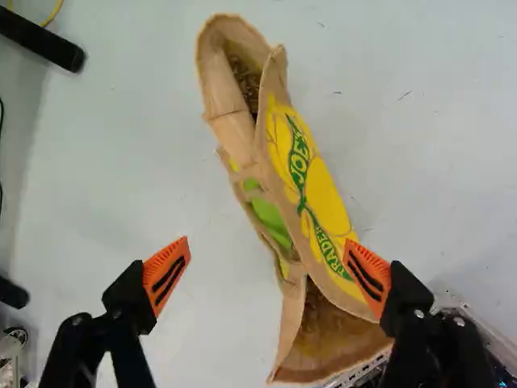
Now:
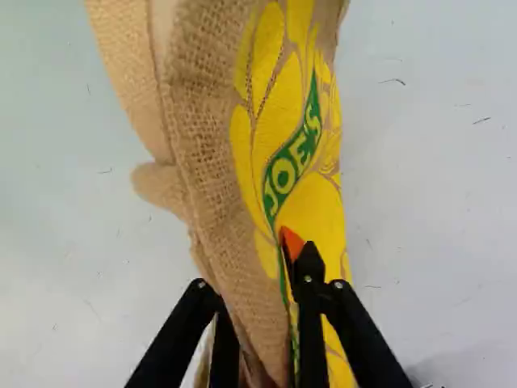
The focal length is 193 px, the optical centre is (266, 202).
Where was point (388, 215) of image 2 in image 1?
[361, 177]
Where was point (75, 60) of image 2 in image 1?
[148, 143]
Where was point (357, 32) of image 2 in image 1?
[301, 75]
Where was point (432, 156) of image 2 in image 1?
[377, 130]
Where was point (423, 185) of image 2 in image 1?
[378, 150]
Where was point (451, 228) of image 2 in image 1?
[410, 173]
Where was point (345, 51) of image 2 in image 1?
[297, 88]
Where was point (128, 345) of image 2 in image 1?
[216, 315]
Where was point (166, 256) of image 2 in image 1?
[226, 245]
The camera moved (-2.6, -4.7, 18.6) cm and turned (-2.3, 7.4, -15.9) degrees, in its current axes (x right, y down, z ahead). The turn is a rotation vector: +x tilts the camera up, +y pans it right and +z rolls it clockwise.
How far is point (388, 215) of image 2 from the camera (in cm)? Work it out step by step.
Match in image 1: (361, 177)
Lens distortion: small
Without the rotation = (361, 177) rotated by (2.3, -7.4, 15.9) degrees = (336, 193)
Parallax in x = 336 - 388 = -52 px
Pixels from centre = 336 - 266 = 70 px
Depth = (focal length * move right - pixels from centre * move ahead) / parallax = (193 * (-2.6) - 70 * 18.6) / (-52) = (-501.8 - 1302) / (-52) = -1803.8 / (-52) = 34.7 cm
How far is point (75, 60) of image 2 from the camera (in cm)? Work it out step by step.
Match in image 1: (148, 143)
Lens distortion: too large to triangulate
Depth ≈ 29.3 cm
